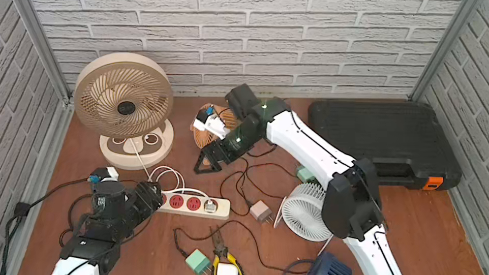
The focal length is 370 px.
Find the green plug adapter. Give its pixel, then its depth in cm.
(196, 261), 85.8 cm
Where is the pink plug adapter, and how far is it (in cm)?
(260, 211), 94.6 cm
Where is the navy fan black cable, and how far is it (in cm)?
(303, 260), 88.6 cm
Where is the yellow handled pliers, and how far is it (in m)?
(220, 252), 0.885 m
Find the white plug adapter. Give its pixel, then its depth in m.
(228, 272), 0.842 m
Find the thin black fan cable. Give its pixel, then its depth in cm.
(185, 254), 87.8 cm
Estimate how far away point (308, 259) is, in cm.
89.1
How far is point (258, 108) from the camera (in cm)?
75.6
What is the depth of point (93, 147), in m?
1.086
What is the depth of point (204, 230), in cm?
93.0
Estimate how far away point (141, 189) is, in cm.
78.1
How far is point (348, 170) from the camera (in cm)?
63.4
